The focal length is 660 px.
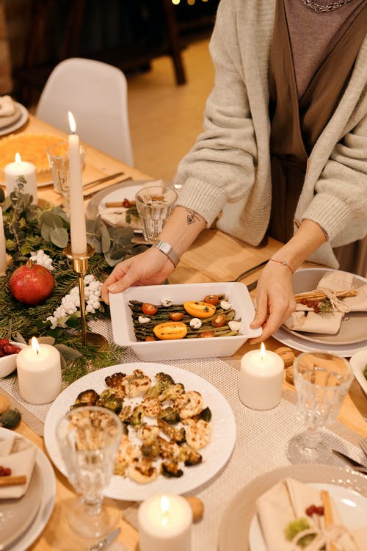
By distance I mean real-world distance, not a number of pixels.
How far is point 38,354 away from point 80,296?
141 millimetres

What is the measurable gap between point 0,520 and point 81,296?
0.44m

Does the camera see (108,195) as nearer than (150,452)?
No

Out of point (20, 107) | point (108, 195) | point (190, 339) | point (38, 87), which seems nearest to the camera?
point (190, 339)

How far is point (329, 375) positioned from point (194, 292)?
1.40 ft

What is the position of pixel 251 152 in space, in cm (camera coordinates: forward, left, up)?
(165, -17, 31)

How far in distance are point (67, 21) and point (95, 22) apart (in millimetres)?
373

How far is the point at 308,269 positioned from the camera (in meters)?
1.54

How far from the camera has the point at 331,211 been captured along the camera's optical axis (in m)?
1.48

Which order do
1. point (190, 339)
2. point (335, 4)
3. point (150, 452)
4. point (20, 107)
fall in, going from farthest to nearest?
point (20, 107) → point (335, 4) → point (190, 339) → point (150, 452)

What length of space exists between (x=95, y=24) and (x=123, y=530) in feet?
15.3

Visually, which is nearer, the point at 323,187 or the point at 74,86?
the point at 323,187

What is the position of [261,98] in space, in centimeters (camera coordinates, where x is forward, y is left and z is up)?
(161, -19, 43)

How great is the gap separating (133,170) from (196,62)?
4058mm

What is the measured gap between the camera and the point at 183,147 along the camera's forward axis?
4.57 m

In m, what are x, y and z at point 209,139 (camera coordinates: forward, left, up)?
(1.66, -0.07, 0.34)

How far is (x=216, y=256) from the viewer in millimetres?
1681

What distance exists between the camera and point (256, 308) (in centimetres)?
136

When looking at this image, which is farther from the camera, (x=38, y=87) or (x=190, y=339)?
(x=38, y=87)

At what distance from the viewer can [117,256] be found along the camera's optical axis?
1.55 m

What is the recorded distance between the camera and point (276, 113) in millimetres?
1647

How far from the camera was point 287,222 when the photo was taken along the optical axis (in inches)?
71.9

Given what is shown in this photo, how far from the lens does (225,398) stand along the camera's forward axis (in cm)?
120
